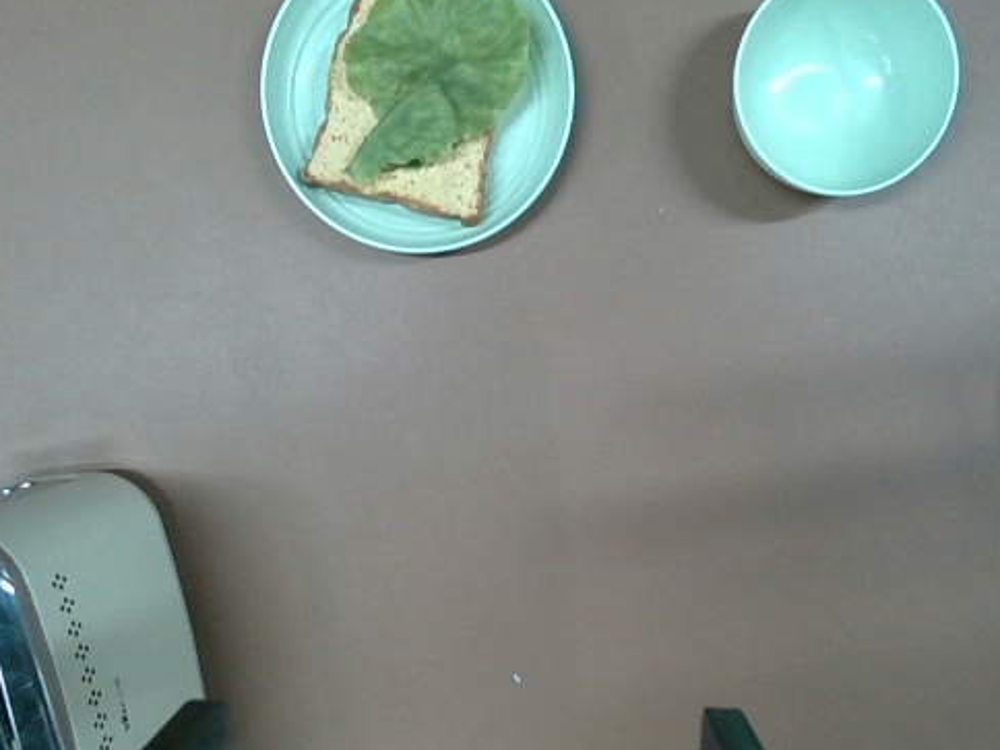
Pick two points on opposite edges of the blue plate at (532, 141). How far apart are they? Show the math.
Actual size ≈ 19.9 cm
Opposite edges: (261, 99), (573, 99)
Size in pixels = 573 - 261 = 312 px
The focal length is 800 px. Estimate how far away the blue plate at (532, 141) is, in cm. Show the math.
Depth = focal length * actual size / size in pixels = 800 * 19.9 / 312 = 51.0 cm
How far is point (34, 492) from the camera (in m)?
0.462
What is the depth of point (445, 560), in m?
0.562
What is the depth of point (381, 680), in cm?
57.3
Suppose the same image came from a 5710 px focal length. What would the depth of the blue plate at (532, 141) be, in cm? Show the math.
Depth = focal length * actual size / size in pixels = 5710 * 19.9 / 312 = 364.2 cm
